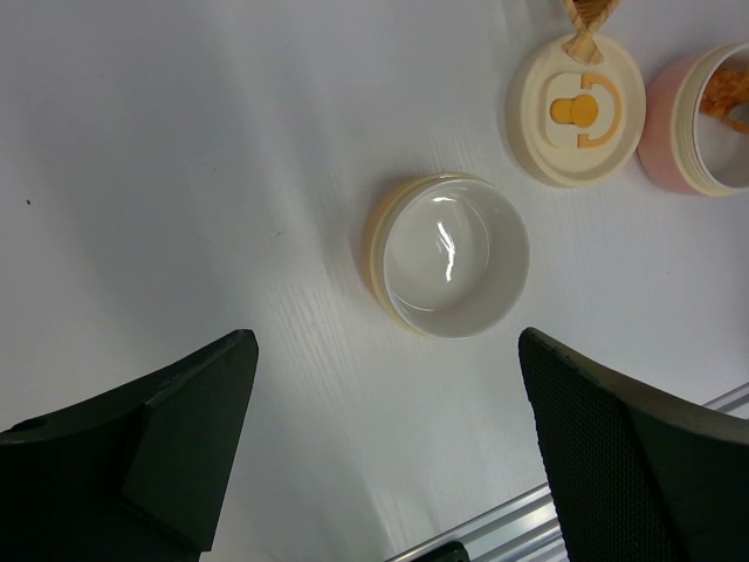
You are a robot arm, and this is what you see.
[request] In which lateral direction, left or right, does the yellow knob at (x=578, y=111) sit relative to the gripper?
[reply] Right
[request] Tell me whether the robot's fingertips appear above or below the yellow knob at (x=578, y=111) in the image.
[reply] Below
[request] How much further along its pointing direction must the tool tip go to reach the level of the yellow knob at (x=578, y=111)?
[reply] 24.5 centimeters
